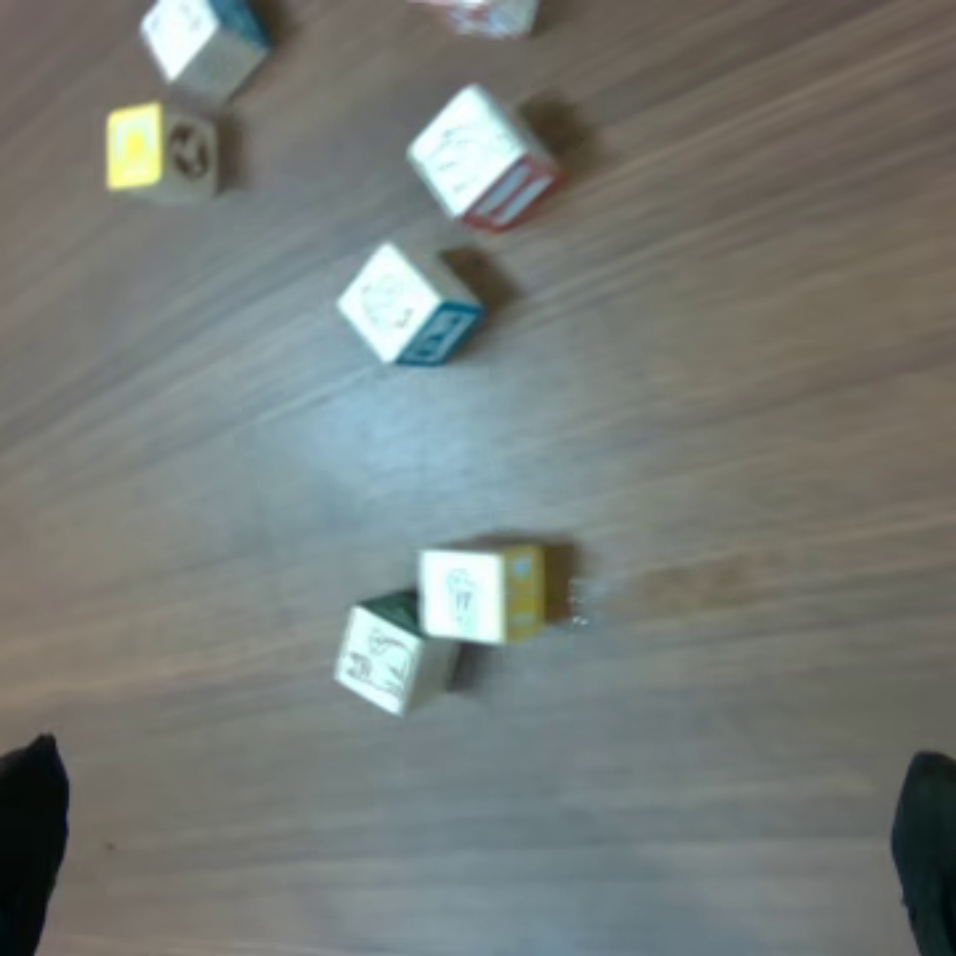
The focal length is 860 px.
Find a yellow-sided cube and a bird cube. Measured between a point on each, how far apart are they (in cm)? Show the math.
Yellow-sided cube: pixel (160, 142), depth ~ 33.1 cm
Bird cube: pixel (484, 168), depth ~ 26.6 cm
Gap across the image ~ 13.0 cm
Depth gap = 33.1 - 26.6 = 6.5 cm
Straight-line distance = sqrt(gap across the image**2 + depth gap**2) = sqrt(13.0**2 + 6.5**2) = 14.5 cm
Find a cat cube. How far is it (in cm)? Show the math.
Pixel: (410, 304)
Edges: (367, 266), (453, 352)
Size in pixels = sqrt((453 - 367)**2 + (352 - 266)**2) = 122 px
True size ~ 4.2 cm
Distance = focal length * true size / size in pixels = 860 * 4.2 / 122 = 29.6 cm
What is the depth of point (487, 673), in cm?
31.4
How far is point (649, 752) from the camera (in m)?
0.287
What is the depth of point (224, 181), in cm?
35.6
